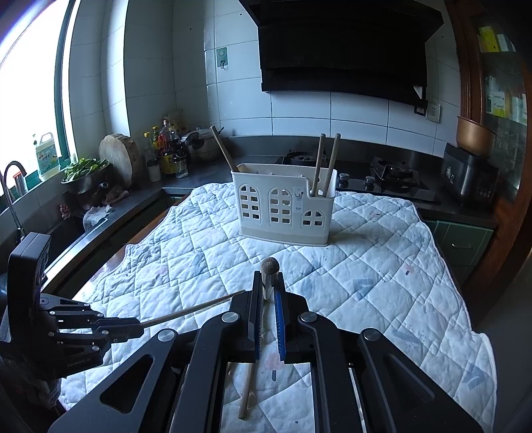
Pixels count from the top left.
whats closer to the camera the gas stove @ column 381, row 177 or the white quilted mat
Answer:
The white quilted mat.
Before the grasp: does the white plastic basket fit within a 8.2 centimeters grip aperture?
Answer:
No.
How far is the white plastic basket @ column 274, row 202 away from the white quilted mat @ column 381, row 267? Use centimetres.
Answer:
23.8 centimeters.
